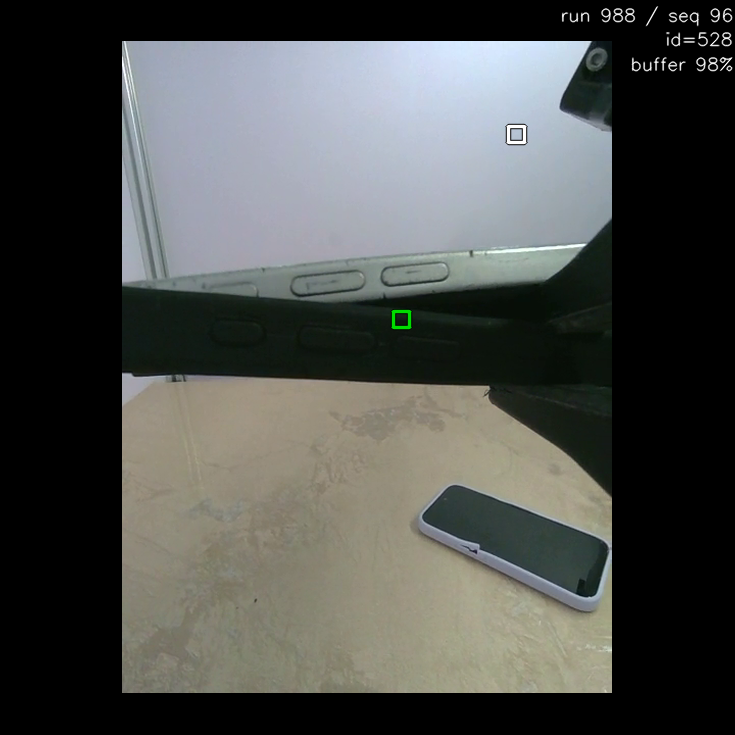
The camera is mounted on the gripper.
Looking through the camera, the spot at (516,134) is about 700mm away.
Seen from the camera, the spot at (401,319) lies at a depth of 60mm.
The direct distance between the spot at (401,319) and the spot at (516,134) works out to 801mm.
